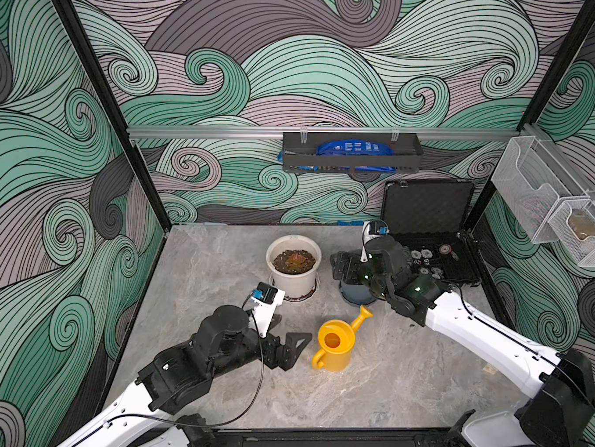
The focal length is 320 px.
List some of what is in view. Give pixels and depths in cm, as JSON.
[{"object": "red-green succulent in white pot", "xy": [290, 261], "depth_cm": 97.9}]
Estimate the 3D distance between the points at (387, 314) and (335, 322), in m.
0.232
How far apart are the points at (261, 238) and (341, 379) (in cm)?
58.0
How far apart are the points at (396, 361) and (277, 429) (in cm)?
36.6
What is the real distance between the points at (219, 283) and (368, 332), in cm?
50.6
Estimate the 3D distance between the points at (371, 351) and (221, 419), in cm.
43.6
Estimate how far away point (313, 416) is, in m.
0.804
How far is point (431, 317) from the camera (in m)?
0.531
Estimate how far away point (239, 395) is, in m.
0.836
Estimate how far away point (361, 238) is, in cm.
68.4
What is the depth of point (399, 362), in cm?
89.2
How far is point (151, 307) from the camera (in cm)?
100.6
